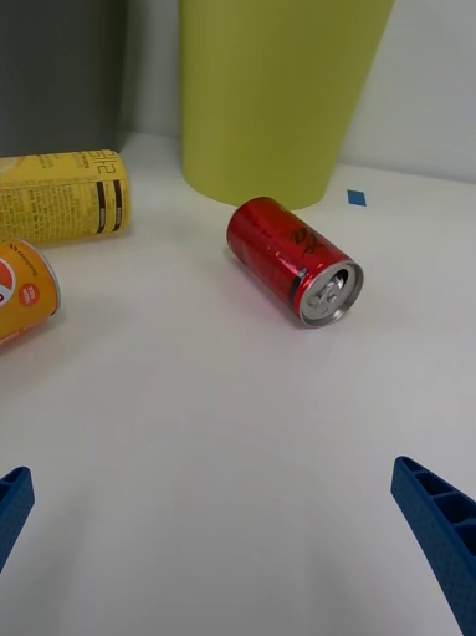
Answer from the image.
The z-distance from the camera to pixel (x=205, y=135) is 452 millimeters.
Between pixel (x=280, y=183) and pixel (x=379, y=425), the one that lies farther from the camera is pixel (x=280, y=183).
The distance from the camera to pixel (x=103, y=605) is 183 millimeters.
